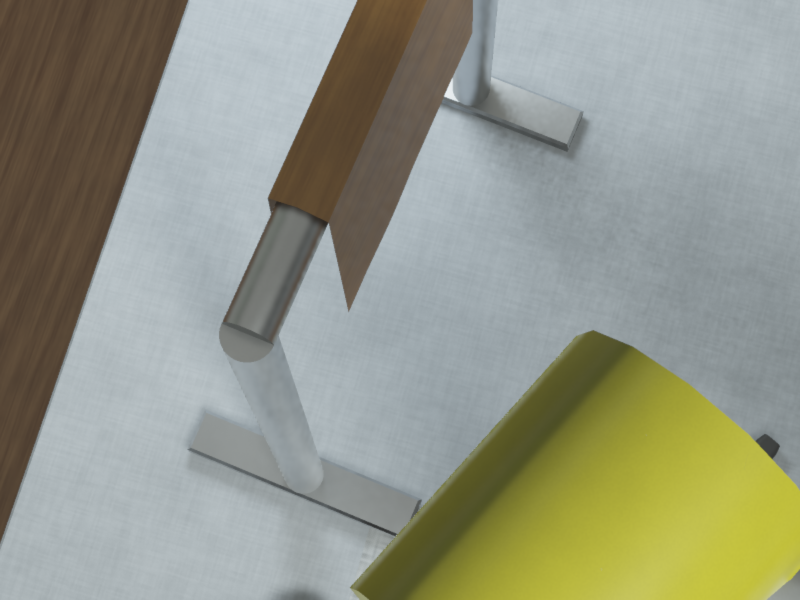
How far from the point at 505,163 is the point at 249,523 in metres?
0.311

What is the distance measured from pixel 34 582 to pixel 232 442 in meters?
0.163

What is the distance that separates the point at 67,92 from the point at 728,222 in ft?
3.780

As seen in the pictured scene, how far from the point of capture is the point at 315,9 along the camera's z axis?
138.6 centimetres

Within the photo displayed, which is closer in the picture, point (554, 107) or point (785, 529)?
point (785, 529)

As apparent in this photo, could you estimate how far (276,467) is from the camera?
1292 millimetres

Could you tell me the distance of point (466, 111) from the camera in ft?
4.461

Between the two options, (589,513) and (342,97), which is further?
(342,97)

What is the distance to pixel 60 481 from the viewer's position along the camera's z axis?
130.5 centimetres

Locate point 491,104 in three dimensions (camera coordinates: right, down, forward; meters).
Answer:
(0.065, -0.138, 1.353)

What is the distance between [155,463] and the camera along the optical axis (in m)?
1.307

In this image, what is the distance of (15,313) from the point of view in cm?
222.3

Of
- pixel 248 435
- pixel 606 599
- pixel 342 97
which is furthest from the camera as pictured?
pixel 248 435

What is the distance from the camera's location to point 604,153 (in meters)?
1.356

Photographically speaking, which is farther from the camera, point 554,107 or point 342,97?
point 554,107

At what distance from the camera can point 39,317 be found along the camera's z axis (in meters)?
2.222

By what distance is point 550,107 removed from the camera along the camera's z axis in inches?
53.22

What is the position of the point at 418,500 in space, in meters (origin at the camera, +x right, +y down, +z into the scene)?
(0.012, 0.135, 1.286)

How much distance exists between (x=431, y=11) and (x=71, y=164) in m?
1.396

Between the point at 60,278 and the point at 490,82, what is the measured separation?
3.323 feet

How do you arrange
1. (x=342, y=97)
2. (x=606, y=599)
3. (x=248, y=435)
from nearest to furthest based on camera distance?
1. (x=606, y=599)
2. (x=342, y=97)
3. (x=248, y=435)

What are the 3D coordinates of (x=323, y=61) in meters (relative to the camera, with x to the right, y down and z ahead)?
(-0.055, -0.172, 1.376)

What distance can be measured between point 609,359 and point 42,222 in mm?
1750
